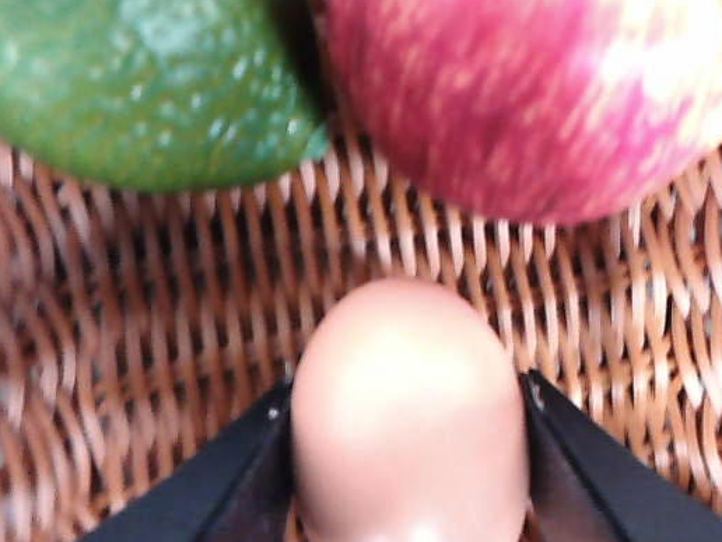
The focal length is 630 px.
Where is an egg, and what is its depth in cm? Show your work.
Position in the image: (412, 446)
Opposite edges: (293, 428), (524, 428)
Size in pixels = 524 − 293 = 231 px
Real size ≈ 3.9 cm
Distance from the camera = focal length × real size ÷ size in pixels = 630 × 3.9 ÷ 231 = 10.6 cm
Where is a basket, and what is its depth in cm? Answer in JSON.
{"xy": [122, 320], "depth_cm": 13.5}
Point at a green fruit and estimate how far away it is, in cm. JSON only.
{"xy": [135, 46], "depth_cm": 8.6}
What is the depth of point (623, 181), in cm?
8.6
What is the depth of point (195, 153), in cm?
9.8
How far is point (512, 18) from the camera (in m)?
0.070
